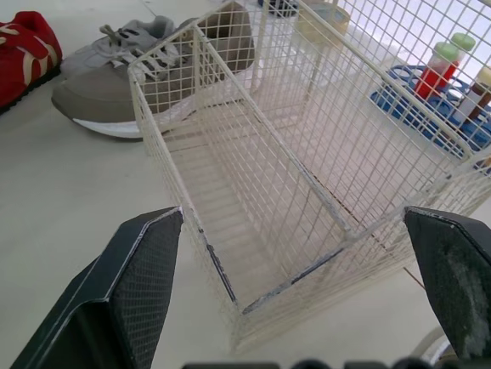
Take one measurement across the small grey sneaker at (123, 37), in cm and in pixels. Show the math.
True size ~ 14.0 cm
Endpoints: (64, 60), (170, 20)
Apparent size = sqrt((170 - 64)**2 + (60 - 20)**2) = 113 px
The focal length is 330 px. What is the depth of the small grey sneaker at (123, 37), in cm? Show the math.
Depth = focal length * true size / apparent size = 330 * 14.0 / 113 = 40.9 cm
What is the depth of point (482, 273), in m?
0.07
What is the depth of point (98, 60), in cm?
40.7
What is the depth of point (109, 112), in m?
0.35
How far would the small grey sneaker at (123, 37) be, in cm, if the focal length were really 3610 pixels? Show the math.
Depth = focal length * true size / apparent size = 3610 * 14.0 / 113 = 447.3 cm
